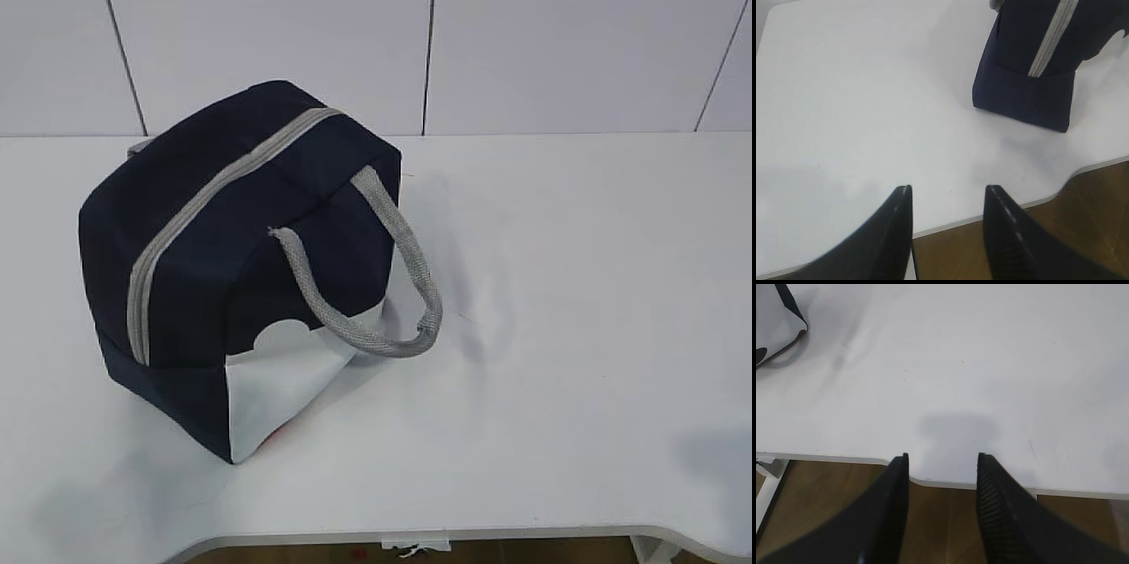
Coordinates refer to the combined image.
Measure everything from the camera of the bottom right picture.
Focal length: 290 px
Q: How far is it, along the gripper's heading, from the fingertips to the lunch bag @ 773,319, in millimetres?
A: Approximately 372 mm.
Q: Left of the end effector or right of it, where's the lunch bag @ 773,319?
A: From what I can see, left.
